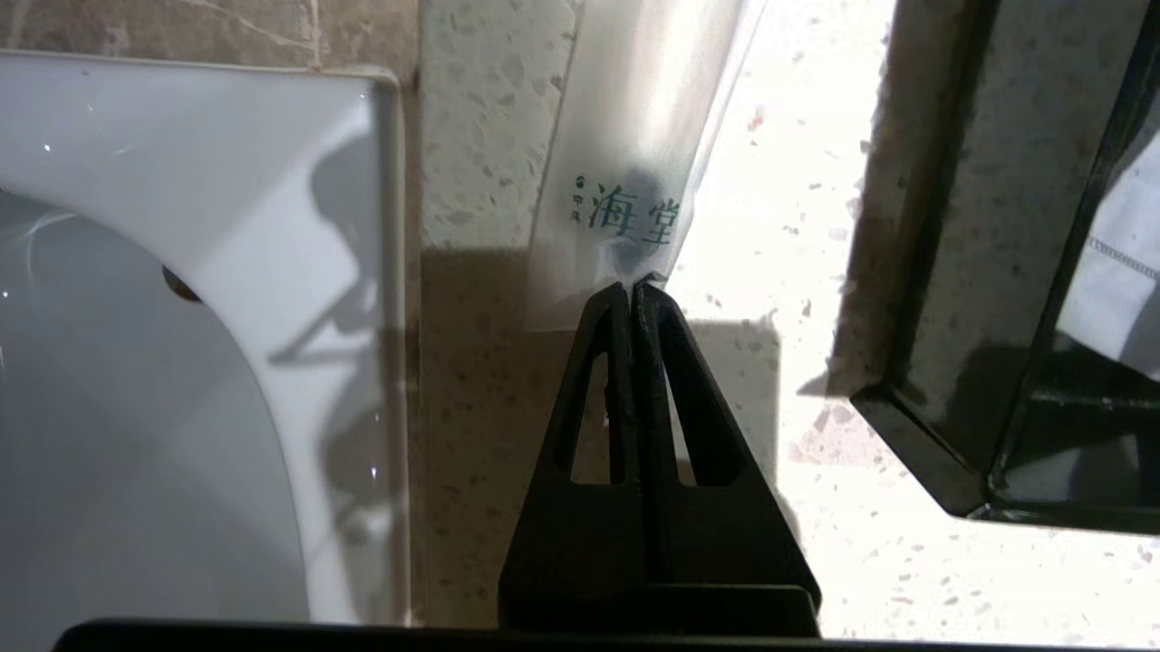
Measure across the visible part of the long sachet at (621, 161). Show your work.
True size: about 3.3 cm
Edges: (550, 145), (700, 180)
Size in the image = sqrt((700 - 550)^2 + (180 - 145)^2) = 154 px
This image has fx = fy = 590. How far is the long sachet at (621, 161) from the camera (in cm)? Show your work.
Distance = focal length * true size / size in the image = 590 * 3.3 / 154 = 12.6 cm
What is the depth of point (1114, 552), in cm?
15.2
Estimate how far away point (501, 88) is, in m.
0.122
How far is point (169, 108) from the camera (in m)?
0.414
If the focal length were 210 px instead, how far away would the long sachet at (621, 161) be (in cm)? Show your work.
Distance = focal length * true size / size in the image = 210 * 3.3 / 154 = 4.5 cm
